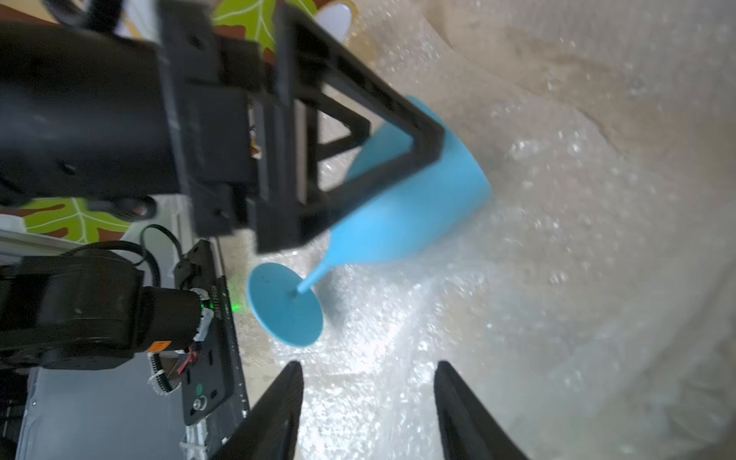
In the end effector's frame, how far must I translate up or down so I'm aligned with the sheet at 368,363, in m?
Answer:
It's 0.094m down.
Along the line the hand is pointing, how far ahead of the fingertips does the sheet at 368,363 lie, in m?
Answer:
That'd be 0.077m.
